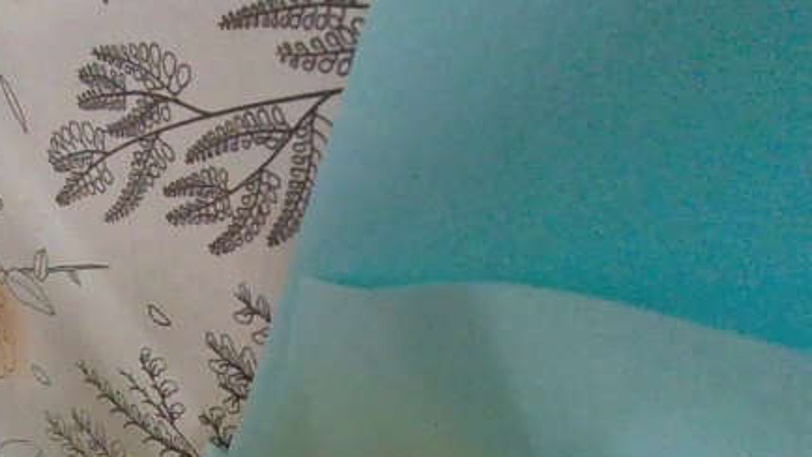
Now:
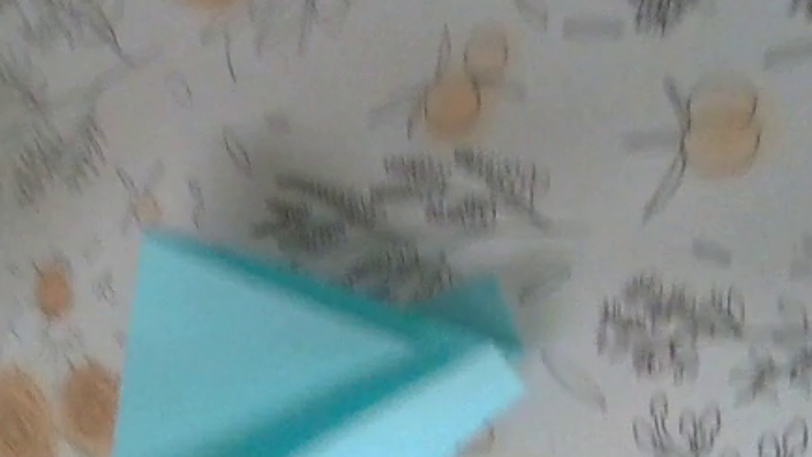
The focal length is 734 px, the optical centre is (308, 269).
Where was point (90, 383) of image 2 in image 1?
out of view
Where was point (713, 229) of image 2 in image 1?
out of view
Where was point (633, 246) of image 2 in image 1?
out of view
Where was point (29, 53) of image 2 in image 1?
out of view
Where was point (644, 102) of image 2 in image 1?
out of view
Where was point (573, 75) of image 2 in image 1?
out of view
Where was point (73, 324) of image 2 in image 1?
out of view
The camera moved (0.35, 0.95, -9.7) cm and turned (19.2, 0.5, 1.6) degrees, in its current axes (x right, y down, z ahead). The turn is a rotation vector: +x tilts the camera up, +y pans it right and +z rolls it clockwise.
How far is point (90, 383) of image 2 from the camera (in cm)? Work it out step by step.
Match in image 1: out of view, so can't triangulate
Depth by eye ≈ 21.6 cm
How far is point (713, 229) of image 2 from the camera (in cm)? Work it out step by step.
Match in image 1: out of view, so can't triangulate
Depth by eye ≈ 11.9 cm
